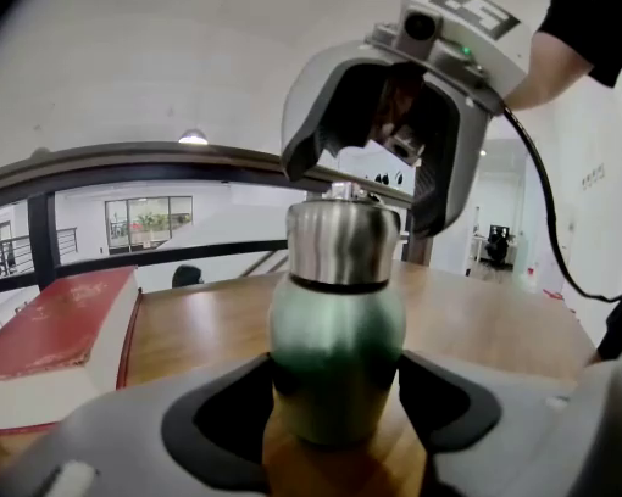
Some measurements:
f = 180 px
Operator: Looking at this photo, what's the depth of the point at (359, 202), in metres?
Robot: Approx. 0.071 metres.
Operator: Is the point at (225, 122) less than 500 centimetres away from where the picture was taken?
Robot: Yes.
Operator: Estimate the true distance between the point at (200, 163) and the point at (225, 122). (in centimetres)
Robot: Approx. 439.4 centimetres.
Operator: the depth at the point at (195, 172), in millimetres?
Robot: Approx. 355 millimetres.
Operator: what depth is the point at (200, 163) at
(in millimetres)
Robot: Approx. 351 millimetres.
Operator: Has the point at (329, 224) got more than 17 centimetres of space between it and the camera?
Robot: No.
